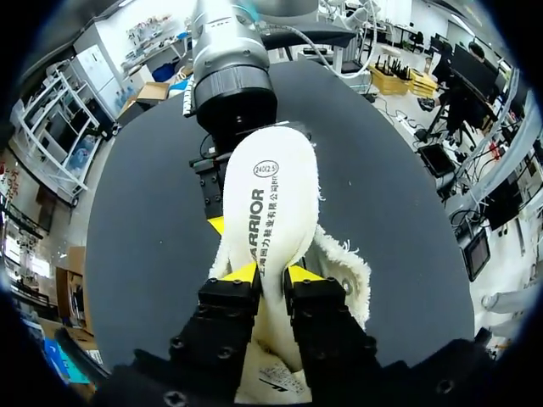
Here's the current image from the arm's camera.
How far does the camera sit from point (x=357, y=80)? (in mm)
approximately 1253 mm
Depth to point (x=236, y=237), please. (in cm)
approximately 9.7 cm
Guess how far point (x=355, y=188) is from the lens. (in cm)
approximately 21.0 cm
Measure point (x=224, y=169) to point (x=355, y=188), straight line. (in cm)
approximately 16.0 cm
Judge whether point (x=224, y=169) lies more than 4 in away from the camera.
yep
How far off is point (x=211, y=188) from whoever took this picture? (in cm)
approximately 18.0 cm
